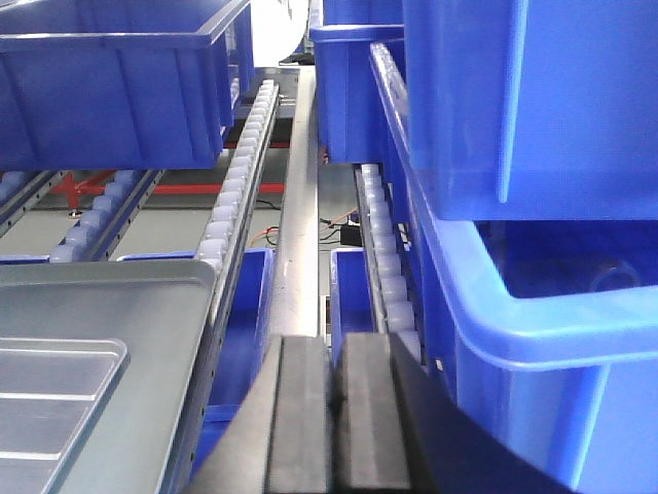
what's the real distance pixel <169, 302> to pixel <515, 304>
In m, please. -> About 0.316 m.
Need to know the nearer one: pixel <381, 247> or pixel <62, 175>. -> Pixel <381, 247>.
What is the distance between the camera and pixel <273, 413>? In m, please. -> About 0.088 m.
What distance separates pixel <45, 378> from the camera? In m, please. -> About 0.351 m.
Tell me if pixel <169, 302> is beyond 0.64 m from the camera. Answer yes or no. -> No.
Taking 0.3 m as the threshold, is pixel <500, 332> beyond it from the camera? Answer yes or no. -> No.
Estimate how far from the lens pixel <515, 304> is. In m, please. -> About 0.185 m.
